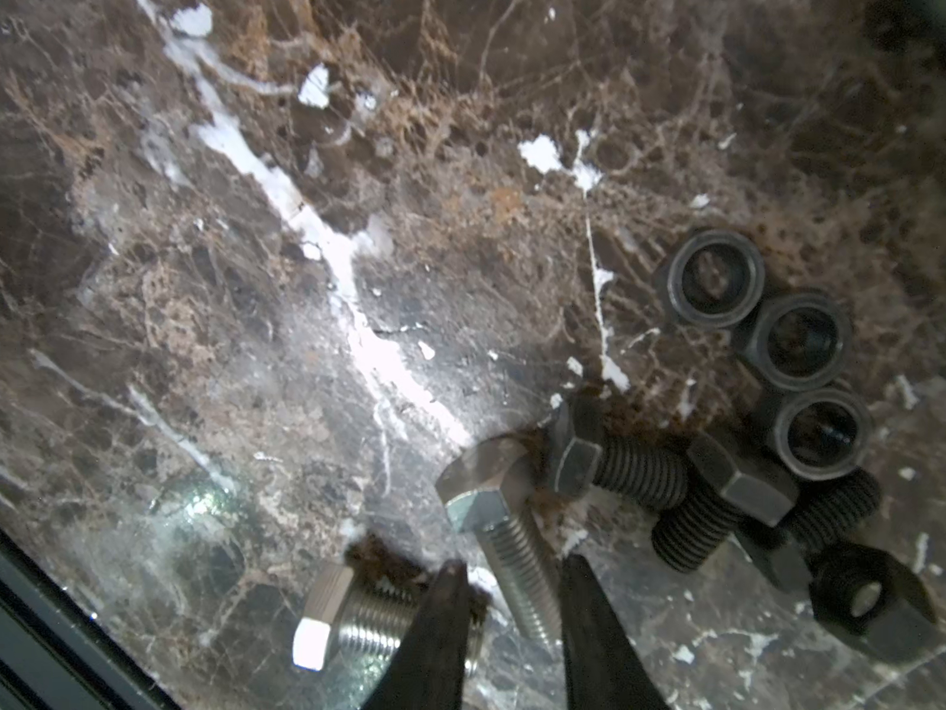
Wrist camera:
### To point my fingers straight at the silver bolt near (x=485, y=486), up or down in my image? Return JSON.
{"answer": "up"}

